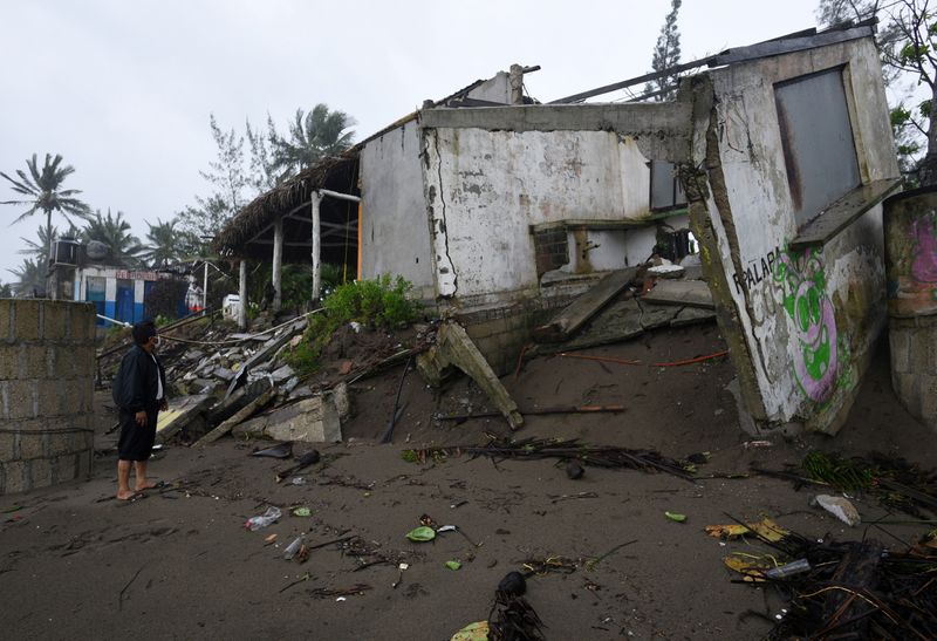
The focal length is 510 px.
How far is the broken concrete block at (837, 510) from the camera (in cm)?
307.0
